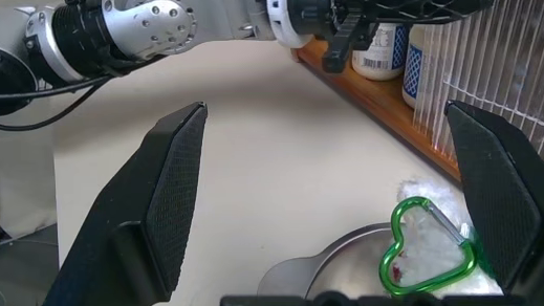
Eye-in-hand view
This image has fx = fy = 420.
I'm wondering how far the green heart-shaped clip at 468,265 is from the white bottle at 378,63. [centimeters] 24.1
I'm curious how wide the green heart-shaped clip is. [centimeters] 4.2
